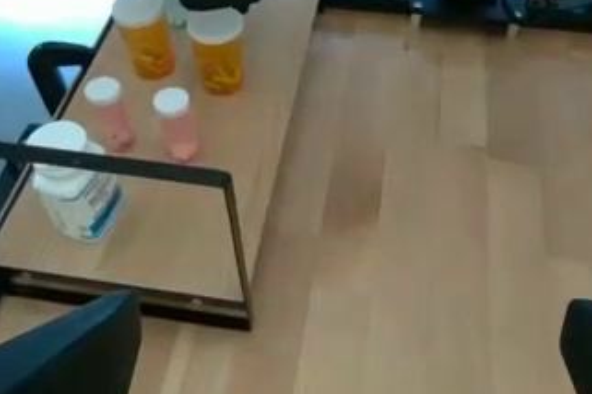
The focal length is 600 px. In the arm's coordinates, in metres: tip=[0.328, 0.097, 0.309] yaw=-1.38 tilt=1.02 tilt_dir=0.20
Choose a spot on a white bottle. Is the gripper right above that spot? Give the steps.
White bottle: pixel (82, 197)
Spot straight below the gripper: below the image
Offset right in the image: about -0.162 m
Offset up in the image: about 0.212 m
Image right, in the arm's axes = (cos(yaw), sin(yaw)) = (cos(-1.38), sin(-1.38)) = (0.190, -0.982)
Image up, in the arm's axes = (-sin(yaw), cos(yaw)) = (0.982, 0.190)
Move = offset right * image right + offset up * image up = -0.162 * (0.190, -0.982) + 0.212 * (0.982, 0.190) = (0.177, 0.199) m
Target = tip + move = (0.328, 0.097) + (0.177, 0.199) = (0.505, 0.296) m
Length of the move = sqrt(0.177^2 + 0.199^2) = 0.266 m
Lined up (within 0.02 m)? 0.266 >= 0.02, so no
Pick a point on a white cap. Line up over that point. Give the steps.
White cap: pixel (172, 98)
Spot straight below the gripper: below the image
Offset right in the image: about -0.108 m
Offset up in the image: about 0.296 m
Image right, in the arm's axes = (cos(yaw), sin(yaw)) = (cos(-1.38), sin(-1.38)) = (0.190, -0.982)
Image up, in the arm's axes = (-sin(yaw), cos(yaw)) = (0.982, 0.190)
Move = offset right * image right + offset up * image up = -0.108 * (0.190, -0.982) + 0.296 * (0.982, 0.190) = (0.270, 0.162) m
Target = tip + move = (0.328, 0.097) + (0.270, 0.162) = (0.598, 0.259) m
Length of the move = sqrt(0.270^2 + 0.162^2) = 0.315 m
Lined up to begin with (within 0.02 m)? 0.315 >= 0.02, so no
